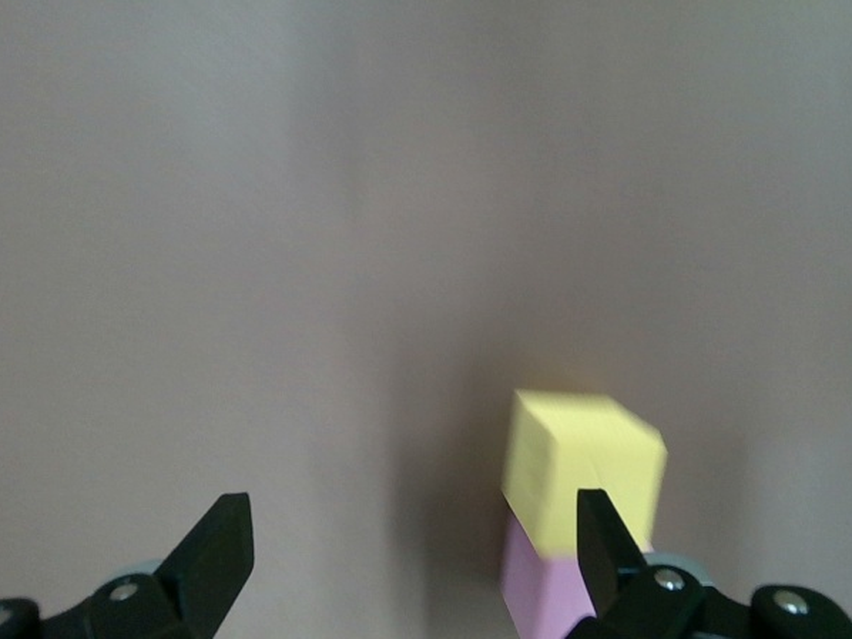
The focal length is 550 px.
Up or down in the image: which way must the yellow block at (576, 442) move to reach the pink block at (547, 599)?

down

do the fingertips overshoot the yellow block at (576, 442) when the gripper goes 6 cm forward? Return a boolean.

False

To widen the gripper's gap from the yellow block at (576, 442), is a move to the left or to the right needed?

left

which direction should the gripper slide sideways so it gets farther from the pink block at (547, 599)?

left

